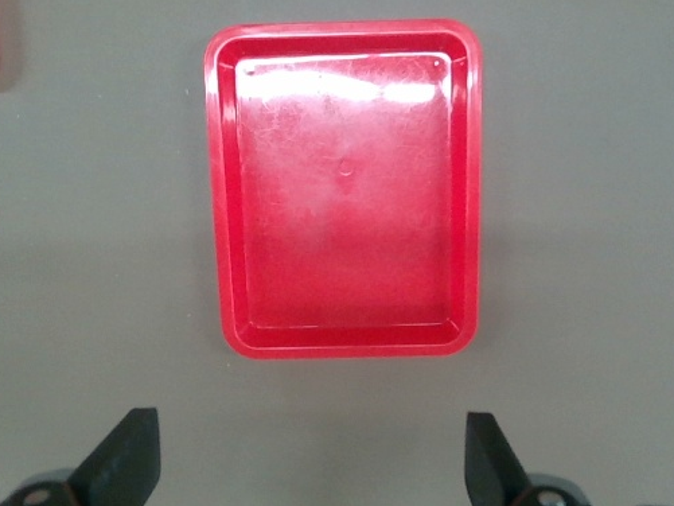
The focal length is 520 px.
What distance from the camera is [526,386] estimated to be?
22.73 inches

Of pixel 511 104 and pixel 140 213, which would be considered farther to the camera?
pixel 140 213

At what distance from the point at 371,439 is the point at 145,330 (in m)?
0.28

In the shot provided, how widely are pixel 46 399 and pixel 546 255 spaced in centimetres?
58.1

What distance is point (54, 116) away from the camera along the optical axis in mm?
538

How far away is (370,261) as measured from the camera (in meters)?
0.55

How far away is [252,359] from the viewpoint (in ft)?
1.92

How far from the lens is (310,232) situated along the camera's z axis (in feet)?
1.80

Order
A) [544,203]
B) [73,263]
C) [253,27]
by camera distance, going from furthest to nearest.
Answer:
1. [73,263]
2. [544,203]
3. [253,27]

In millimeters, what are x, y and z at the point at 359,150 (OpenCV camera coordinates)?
(24, -106, 529)

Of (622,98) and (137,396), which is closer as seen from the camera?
(622,98)

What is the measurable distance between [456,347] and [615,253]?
0.20m

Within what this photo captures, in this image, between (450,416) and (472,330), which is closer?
(472,330)

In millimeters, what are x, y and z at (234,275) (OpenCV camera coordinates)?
(-104, 22, 539)

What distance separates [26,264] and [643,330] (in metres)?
0.68

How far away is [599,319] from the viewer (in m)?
0.56

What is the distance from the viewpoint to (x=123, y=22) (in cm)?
51.6

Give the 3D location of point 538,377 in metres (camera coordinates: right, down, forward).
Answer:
(0.224, 0.138, 0.574)

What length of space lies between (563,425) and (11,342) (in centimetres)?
62.7

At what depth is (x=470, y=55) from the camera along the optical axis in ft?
1.56

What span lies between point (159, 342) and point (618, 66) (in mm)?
563

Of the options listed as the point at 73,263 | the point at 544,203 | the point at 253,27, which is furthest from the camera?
the point at 73,263

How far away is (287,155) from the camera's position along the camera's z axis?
0.53 m
